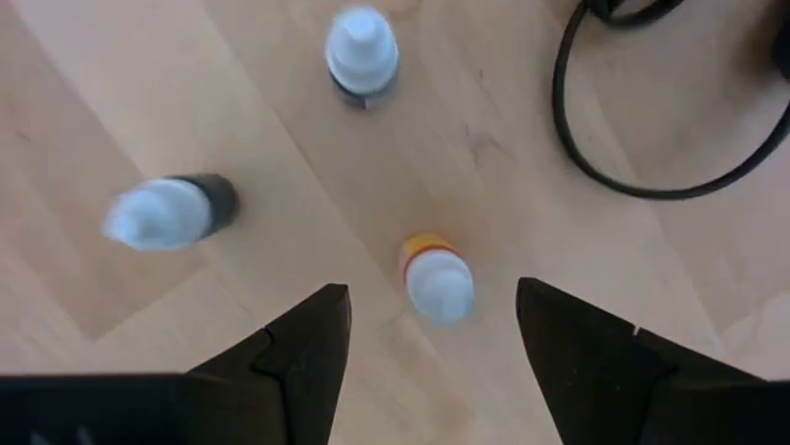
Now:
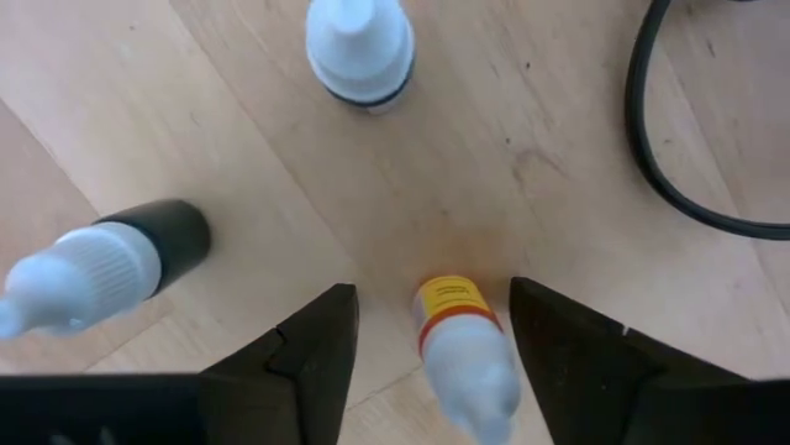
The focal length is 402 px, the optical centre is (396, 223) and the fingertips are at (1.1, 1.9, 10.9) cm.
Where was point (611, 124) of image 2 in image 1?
[542, 117]
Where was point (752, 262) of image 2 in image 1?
[656, 224]
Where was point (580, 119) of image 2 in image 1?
[521, 115]
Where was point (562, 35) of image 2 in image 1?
[506, 53]
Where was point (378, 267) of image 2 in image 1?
[370, 232]
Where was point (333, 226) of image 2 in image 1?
[334, 198]
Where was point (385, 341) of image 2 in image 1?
[377, 290]
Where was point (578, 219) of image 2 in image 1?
[522, 191]
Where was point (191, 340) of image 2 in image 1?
[219, 291]
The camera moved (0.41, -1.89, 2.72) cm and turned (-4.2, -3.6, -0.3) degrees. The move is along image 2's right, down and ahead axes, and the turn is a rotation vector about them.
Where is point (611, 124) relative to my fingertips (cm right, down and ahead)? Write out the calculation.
In image 1: (542, 117)
Lens distortion: small
With the camera's turn undone = (542, 117) rotated by (4.2, 3.6, 0.3) degrees = (576, 82)
Parallax in y = 82 - 124 = -42 px
Pixels from centre = 82 - 223 = -141 px
Depth = (focal length * move down - pixels from centre * move ahead) / parallax = (402 * (-1.89) - (-141) * 2.72) / (-42) = (-759.78 - (-383.52)) / (-42) = -376.26 / (-42) = 9.0 cm
Right of the camera = (x - centre x) * depth / focal length = (611 - 396) * 9.0 / 402 = 4.8 cm
Down from the camera = (y - centre y) * depth / focal length = (124 - 223) * 9.0 / 402 = -2.2 cm
Offset = (right, down, depth) - fingertips = (4.8, -2.2, 9.0) - (1.1, 1.9, 10.9) = (3.7, -4.1, -1.9) cm
Would the fingertips close on that exact spot? no
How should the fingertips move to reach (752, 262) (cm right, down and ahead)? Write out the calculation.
In image 1: (656, 224)
Lens distortion: small
With the camera's turn undone = (656, 224) rotated by (4.2, 3.6, 0.3) degrees = (694, 195)
Parallax in y = 195 - 262 = -67 px
Pixels from centre = 195 - 223 = -28 px
Depth = (focal length * move down - pixels from centre * move ahead) / parallax = (402 * (-1.89) - (-28) * 2.72) / (-67) = (-759.78 - (-76.16)) / (-67) = -683.62 / (-67) = 10.2 cm
Right of the camera = (x - centre x) * depth / focal length = (752 - 396) * 10.2 / 402 = 9.0 cm
Down from the camera = (y - centre y) * depth / focal length = (262 - 223) * 10.2 / 402 = 1.0 cm
Offset = (right, down, depth) - fingertips = (9.0, 1.0, 10.2) - (1.1, 1.9, 10.9) = (7.9, -0.9, -0.7) cm
Would the fingertips close on that exact spot? no
